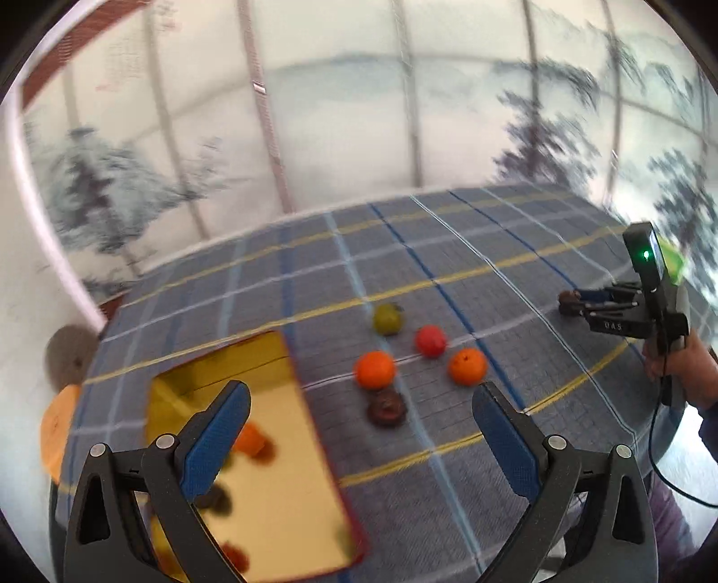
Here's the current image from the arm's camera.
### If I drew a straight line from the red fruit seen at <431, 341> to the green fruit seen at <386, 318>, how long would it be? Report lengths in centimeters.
5.7

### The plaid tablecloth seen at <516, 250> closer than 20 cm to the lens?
no

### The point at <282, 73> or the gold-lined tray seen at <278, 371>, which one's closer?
gold-lined tray seen at <278, 371>

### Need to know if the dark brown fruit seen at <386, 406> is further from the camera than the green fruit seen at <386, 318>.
no

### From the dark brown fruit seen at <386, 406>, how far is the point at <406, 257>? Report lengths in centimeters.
26.8

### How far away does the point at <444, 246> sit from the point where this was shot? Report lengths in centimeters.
44.9

